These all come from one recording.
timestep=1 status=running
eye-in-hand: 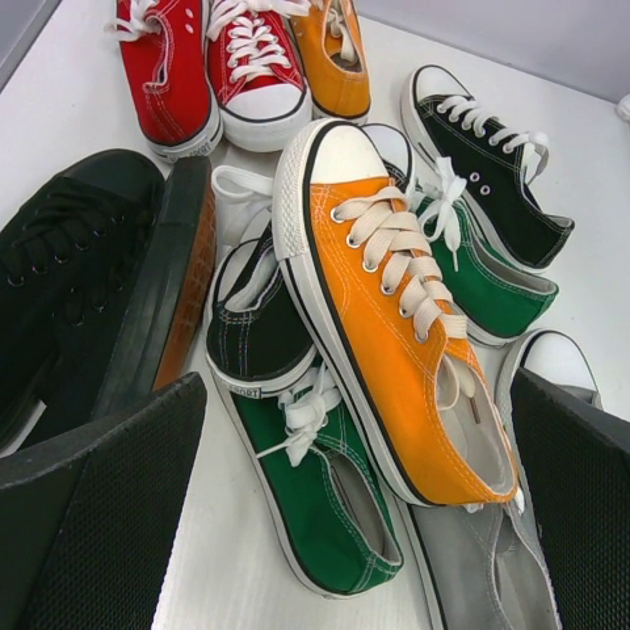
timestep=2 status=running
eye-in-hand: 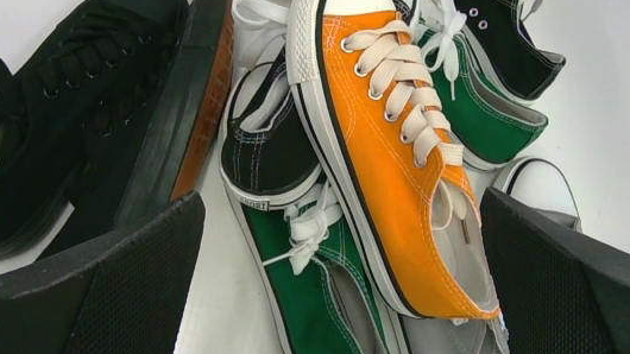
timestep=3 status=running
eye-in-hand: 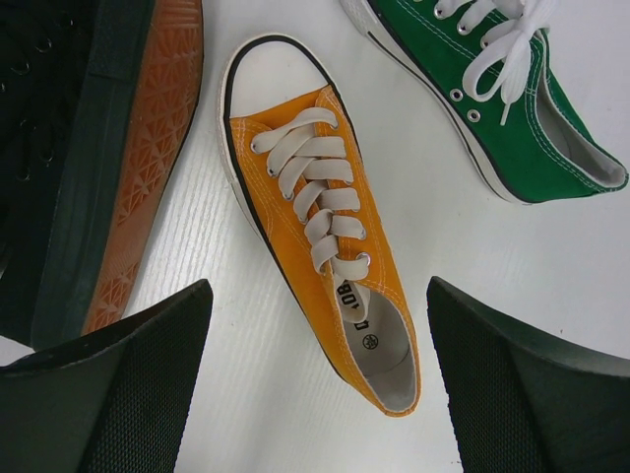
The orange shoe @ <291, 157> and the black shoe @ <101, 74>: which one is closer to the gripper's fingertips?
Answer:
the orange shoe
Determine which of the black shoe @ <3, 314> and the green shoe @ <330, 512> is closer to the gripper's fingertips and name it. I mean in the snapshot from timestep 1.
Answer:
the green shoe
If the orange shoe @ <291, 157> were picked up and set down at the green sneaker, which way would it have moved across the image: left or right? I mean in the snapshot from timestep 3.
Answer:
right
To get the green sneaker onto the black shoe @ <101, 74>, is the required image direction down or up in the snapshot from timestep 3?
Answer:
up
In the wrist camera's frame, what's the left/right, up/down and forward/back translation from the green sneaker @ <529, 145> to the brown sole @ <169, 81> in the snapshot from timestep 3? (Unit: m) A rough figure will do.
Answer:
0.21 metres left; 0.02 metres up; 0.04 metres back
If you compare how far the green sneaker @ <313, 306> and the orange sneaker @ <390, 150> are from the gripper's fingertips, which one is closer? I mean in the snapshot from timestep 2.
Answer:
the orange sneaker
